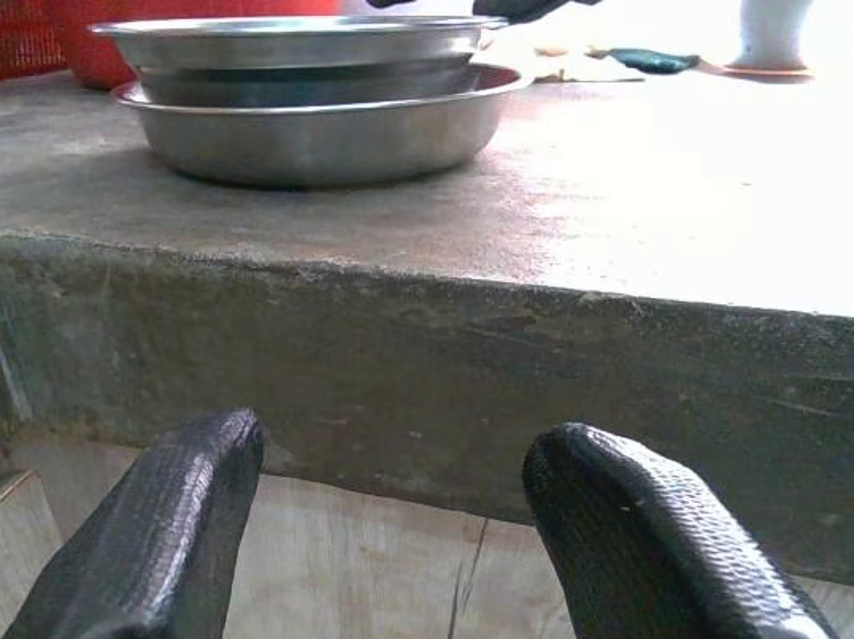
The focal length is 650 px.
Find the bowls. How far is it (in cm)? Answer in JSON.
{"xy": [315, 111], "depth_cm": 20.1}
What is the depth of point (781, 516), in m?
0.17
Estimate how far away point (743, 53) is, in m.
0.51
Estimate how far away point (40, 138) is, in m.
0.34
